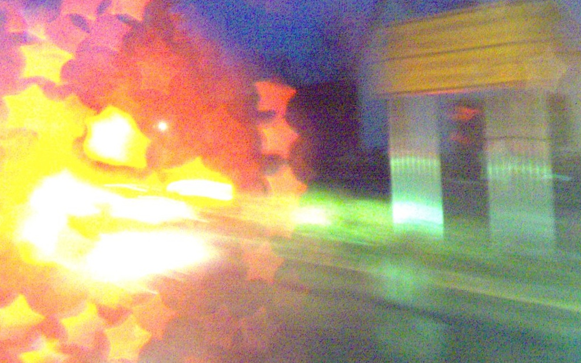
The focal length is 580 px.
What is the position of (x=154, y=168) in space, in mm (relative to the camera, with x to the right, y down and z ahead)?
(-1133, -110, 4848)

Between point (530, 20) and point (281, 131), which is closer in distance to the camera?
point (530, 20)

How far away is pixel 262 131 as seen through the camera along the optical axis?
128ft

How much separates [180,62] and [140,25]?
622cm

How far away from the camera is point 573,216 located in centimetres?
589

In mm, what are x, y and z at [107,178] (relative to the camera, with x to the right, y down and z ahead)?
(-1454, -31, 4650)

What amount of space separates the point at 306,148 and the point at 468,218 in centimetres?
2680

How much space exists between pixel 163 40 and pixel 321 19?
2639 cm

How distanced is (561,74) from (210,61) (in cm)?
6905

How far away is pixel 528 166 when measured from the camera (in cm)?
601

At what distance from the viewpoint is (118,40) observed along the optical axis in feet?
208

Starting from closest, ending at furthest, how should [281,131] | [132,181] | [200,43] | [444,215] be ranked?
[132,181], [444,215], [281,131], [200,43]

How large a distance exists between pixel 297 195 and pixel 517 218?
327 cm

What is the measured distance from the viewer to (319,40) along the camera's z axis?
1874 inches

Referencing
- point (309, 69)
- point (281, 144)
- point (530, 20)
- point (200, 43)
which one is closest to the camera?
point (530, 20)

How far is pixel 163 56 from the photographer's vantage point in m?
64.8

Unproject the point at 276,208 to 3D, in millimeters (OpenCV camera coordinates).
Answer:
(-197, 365, 8409)

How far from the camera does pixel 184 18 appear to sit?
208ft

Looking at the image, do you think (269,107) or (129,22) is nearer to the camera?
(269,107)

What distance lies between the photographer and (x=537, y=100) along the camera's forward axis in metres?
5.91

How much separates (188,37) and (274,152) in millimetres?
28584

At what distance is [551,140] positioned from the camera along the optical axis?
5788 millimetres
